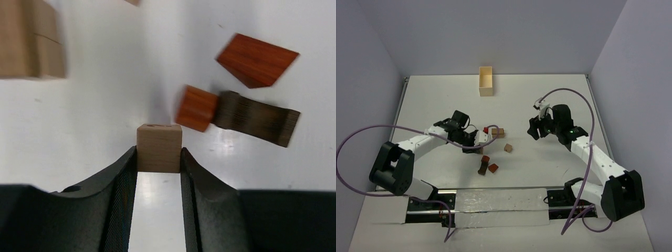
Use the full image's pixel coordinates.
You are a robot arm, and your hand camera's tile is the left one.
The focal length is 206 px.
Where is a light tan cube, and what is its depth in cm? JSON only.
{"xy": [159, 143], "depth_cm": 13.1}
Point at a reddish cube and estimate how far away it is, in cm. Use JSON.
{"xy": [196, 108], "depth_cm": 17.0}
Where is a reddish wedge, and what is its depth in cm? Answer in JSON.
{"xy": [256, 59], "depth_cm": 15.7}
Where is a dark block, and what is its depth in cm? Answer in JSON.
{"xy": [257, 125], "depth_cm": 16.9}
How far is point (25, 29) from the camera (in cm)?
14.1
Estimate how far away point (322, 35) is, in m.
0.175
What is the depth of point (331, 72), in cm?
17.9
